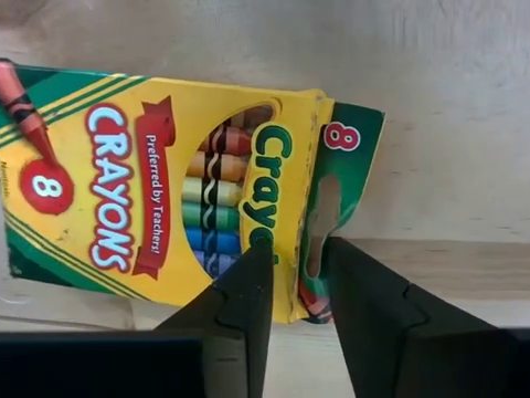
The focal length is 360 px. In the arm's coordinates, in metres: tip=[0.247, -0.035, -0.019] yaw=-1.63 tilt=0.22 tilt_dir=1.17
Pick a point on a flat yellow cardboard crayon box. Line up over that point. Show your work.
Flat yellow cardboard crayon box: at (160, 181)
Where the gripper would land: (308, 257)
Offset right in the picture ≈ -0.041 m
Offset up in the picture ≈ 0.024 m
Picture right, in the arm's axes = (cos(yaw), sin(yaw)) = (cos(-1.63), sin(-1.63)) = (-0.059, -0.998)
Picture up, in the arm's axes = (-sin(yaw), cos(yaw)) = (0.998, -0.059)
Move = offset right × picture right + offset up × picture up = -0.041 × (-0.059, -0.998) + 0.024 × (0.998, -0.059) = (0.026, 0.040) m
Target = tip + move = (0.247, -0.035) + (0.026, 0.040) = (0.273, 0.005) m
Distance to move = √(0.026² + 0.040²) = 0.048 m
Lined up before moving (within 0.02 m)? 0.048 ≥ 0.02, so no
